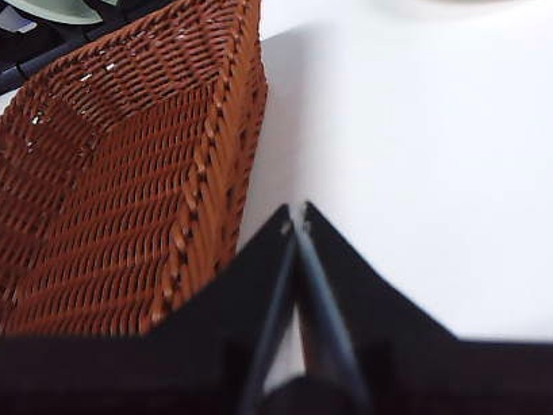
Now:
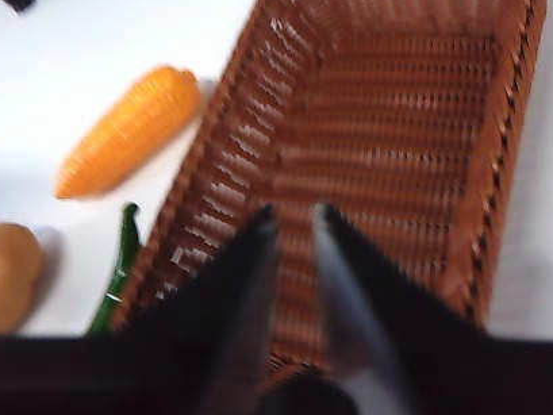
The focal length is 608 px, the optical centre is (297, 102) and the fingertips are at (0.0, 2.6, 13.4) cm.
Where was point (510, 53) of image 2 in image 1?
[227, 54]
